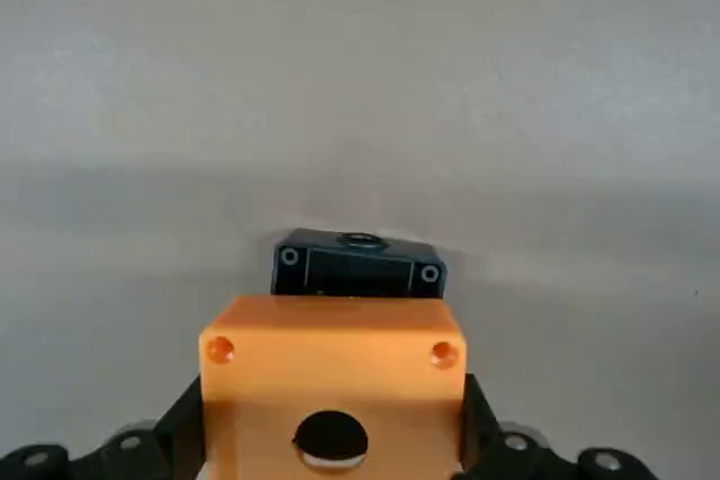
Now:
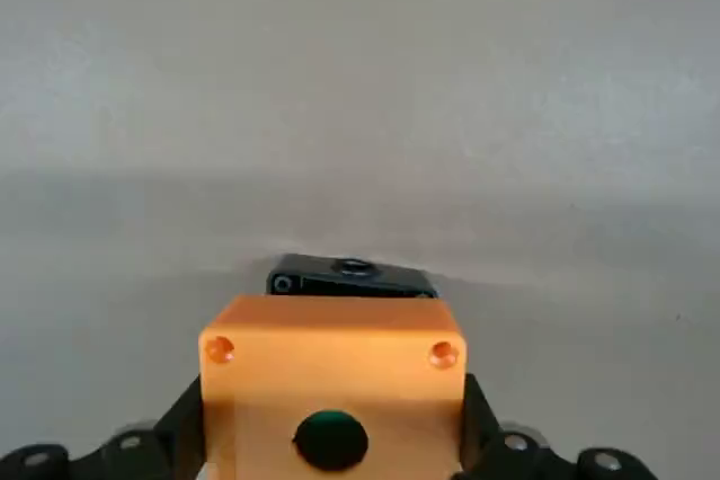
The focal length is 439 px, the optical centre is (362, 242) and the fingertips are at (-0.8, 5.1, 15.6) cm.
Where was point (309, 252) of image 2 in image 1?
[316, 227]
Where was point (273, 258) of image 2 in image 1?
[280, 232]
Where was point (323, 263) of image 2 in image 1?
[331, 236]
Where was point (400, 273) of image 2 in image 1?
[408, 246]
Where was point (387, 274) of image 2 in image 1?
[394, 247]
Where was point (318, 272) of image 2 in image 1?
[325, 244]
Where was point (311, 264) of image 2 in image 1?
[318, 237]
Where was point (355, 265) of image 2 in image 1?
[362, 238]
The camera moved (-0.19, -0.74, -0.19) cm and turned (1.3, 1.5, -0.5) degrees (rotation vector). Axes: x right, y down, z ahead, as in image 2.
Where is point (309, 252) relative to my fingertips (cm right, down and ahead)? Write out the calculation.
Same point in image 1: (316, 227)
Lens distortion: small
Without the rotation = (316, 227) rotated by (-1.3, -1.5, 0.5) degrees = (304, 236)
Disparity in y = 236 − 252 = -16 px
Pixels from centre = 236 − 242 = -6 px
Depth = (focal length × move down − pixels from centre × move ahead) ÷ disparity = (439 × (-0.74) − (-6) × (-0.19)) ÷ (-16) = (-324.86 − 1.14) ÷ (-16) = -326 ÷ (-16) = 20.4 cm
Right of the camera = (x − centre x) × depth ÷ focal length = (309 − 362) × 20.4 ÷ 439 = -2.5 cm
Down from the camera = (y − centre y) × depth ÷ focal length = (252 − 242) × 20.4 ÷ 439 = 0.5 cm
From the fingertips = (right, down, depth) − fingertips = (-2.5, 0.5, 20.4) − (-0.8, 5.1, 15.6) = (-1.7, -4.6, 4.8) cm
Would the fingertips close on that exact spot? no
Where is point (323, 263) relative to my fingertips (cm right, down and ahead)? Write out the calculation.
Same point in image 1: (331, 236)
Lens distortion: small
Without the rotation = (331, 236) rotated by (-1.3, -1.5, 0.5) degrees = (319, 246)
Disparity in y = 246 − 263 = -17 px
Pixels from centre = 246 − 242 = 4 px
Depth = (focal length × move down − pixels from centre × move ahead) ÷ disparity = (439 × (-0.74) − 4 × (-0.19)) ÷ (-17) = (-324.86 − (-0.76)) ÷ (-17) = -324.1 ÷ (-17) = 19.1 cm
Right of the camera = (x − centre x) × depth ÷ focal length = (323 − 362) × 19.1 ÷ 439 = -1.7 cm
Down from the camera = (y − centre y) × depth ÷ focal length = (263 − 242) × 19.1 ÷ 439 = 0.9 cm
From the fingertips = (right, down, depth) − fingertips = (-1.7, 0.9, 19.1) − (-0.8, 5.1, 15.6) = (-0.9, -4.2, 3.5) cm
Would the fingertips close on that exact spot? no
